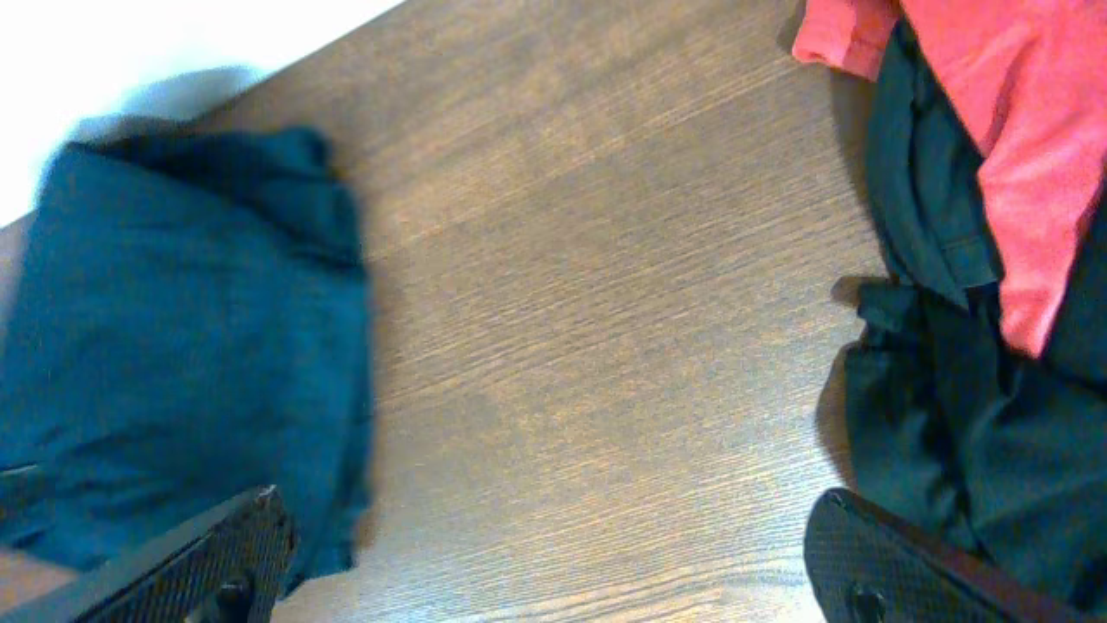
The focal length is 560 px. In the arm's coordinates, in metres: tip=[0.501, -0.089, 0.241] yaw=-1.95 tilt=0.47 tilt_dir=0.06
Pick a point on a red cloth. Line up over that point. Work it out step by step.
Red cloth: pixel (1016, 51)
Where the gripper would land: (638, 366)
Offset right in the picture ≈ 0.171 m
Offset up in the picture ≈ 0.153 m
Picture right, in the arm's axes = (cos(yaw), sin(yaw)) = (cos(-1.95), sin(-1.95)) = (-0.370, -0.929)
Picture up, in the arm's axes = (-sin(yaw), cos(yaw)) = (0.929, -0.370)
Move = offset right × picture right + offset up × picture up = 0.171 × (-0.370, -0.929) + 0.153 × (0.929, -0.370) = (0.079, -0.215) m
Target = tip + move = (0.501, -0.089) + (0.079, -0.215) = (0.580, -0.304) m
Distance to move = √(0.079² + (-0.215)²) = 0.229 m
Lined up before the move (within 0.02 m)? 0.229 ≥ 0.02, so no
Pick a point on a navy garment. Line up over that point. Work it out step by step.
Navy garment: pixel (185, 395)
Where the gripper would land: (638, 366)
Offset right in the picture ≈ -0.305 m
Offset up in the picture ≈ -0.028 m
Picture right, in the arm's axes = (cos(yaw), sin(yaw)) = (cos(-1.95), sin(-1.95)) = (-0.370, -0.929)
Picture up, in the arm's axes = (-sin(yaw), cos(yaw)) = (0.929, -0.370)
Move = offset right × picture right + offset up × picture up = -0.305 × (-0.370, -0.929) + (-0.028) × (0.929, -0.370) = (0.087, 0.294) m
Target = tip + move = (0.501, -0.089) + (0.087, 0.294) = (0.588, 0.205) m
Distance to move = √(0.087² + 0.294²) = 0.307 m
Lined up before the move (within 0.02 m)? 0.307 ≥ 0.02, so no
